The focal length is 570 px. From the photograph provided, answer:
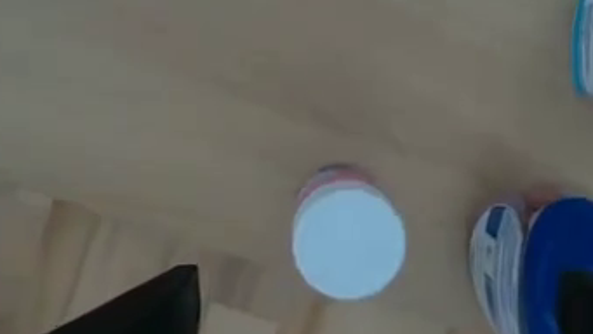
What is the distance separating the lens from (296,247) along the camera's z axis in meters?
0.185

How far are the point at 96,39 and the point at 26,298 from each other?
0.513ft

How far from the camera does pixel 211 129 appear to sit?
0.260 m

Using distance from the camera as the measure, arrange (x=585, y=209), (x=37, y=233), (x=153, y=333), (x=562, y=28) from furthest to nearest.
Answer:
(x=37, y=233) → (x=562, y=28) → (x=585, y=209) → (x=153, y=333)

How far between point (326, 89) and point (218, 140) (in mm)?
54

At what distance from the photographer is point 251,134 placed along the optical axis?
0.259m

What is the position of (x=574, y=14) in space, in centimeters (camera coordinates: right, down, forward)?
(12.6, -6.9, 24.9)

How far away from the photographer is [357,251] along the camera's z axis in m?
0.184

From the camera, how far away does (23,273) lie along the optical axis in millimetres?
318

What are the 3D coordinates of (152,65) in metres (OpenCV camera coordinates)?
(-0.063, -0.044, 0.257)

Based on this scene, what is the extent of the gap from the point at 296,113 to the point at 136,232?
0.119 meters

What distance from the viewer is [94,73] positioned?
258mm

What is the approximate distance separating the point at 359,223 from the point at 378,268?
17mm

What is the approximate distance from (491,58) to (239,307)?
0.188 metres

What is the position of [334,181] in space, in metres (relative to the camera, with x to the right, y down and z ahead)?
(0.014, 0.006, 0.207)

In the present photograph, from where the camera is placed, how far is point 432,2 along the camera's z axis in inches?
9.85

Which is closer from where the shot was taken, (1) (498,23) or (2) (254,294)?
(1) (498,23)

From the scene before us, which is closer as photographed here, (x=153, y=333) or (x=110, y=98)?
(x=153, y=333)

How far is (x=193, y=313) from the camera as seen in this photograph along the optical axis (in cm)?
10.1

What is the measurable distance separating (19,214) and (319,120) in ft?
0.574

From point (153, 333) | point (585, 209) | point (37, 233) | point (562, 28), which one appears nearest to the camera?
point (153, 333)

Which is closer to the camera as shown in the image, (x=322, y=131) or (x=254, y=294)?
(x=322, y=131)

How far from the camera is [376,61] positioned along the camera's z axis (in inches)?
10.00
